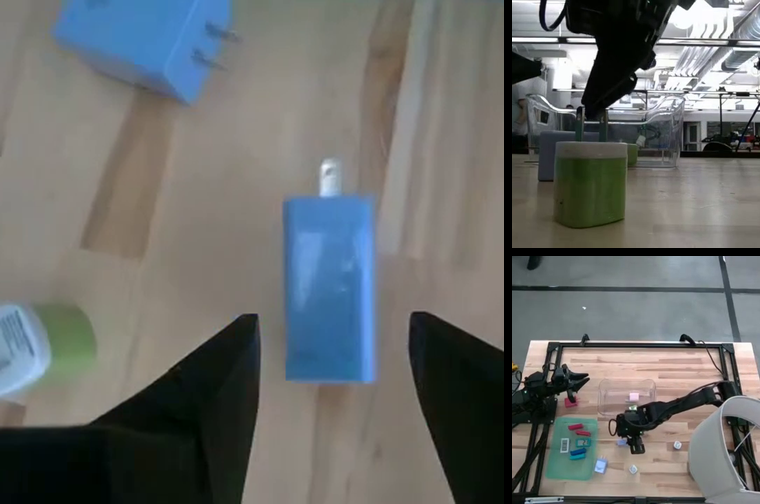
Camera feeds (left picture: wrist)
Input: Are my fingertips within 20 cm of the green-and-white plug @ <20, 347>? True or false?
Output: true
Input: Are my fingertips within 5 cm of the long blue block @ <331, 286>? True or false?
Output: true
